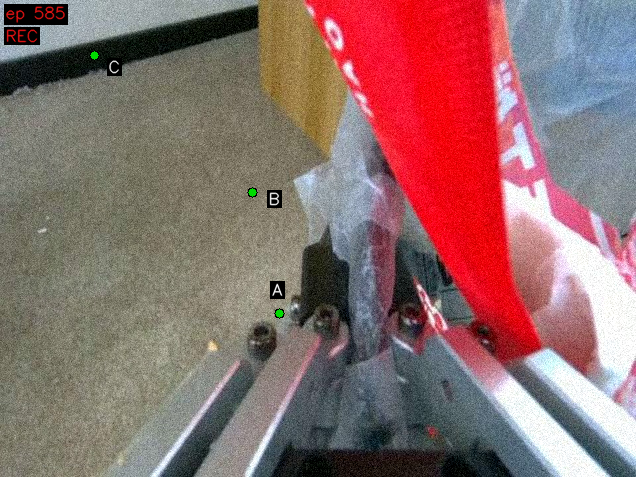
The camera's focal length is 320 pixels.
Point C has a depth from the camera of 74 centimetres.
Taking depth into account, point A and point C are 68 centimetres apart.
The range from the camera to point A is 46 centimetres.
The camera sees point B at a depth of 59 centimetres.
